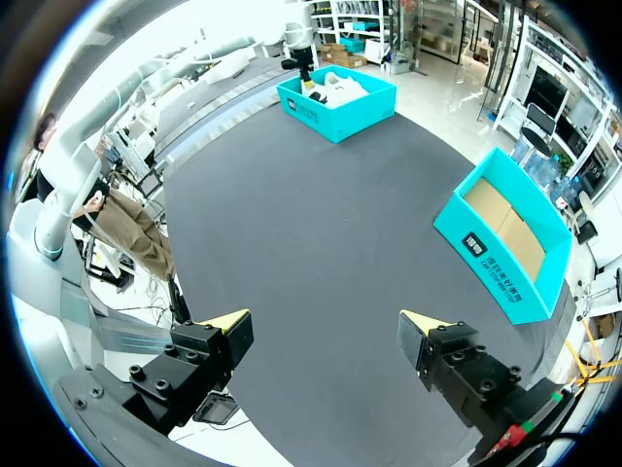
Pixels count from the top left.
Question: Can you tell how far the point at column 320, row 368 is from the camera? Measure in millimeters. Reply in plain English.
Answer: 372 mm.

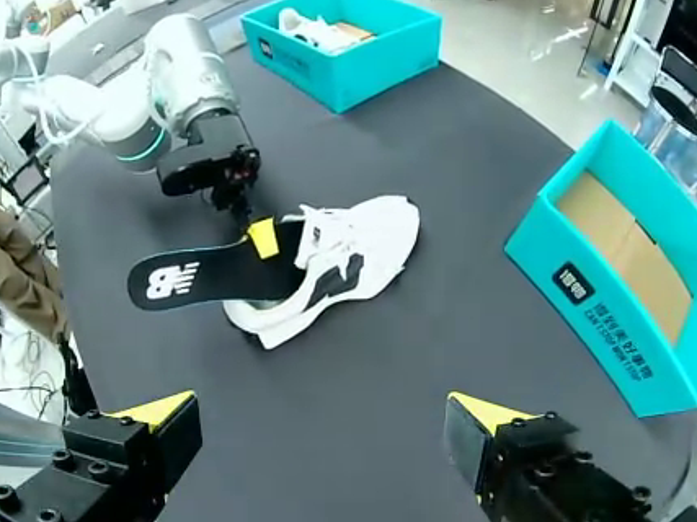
Question: Can you tell how far the point at column 519, row 87 is from the camera? Measure in millimeters. Reply in plain English.
Answer: 1822 mm.

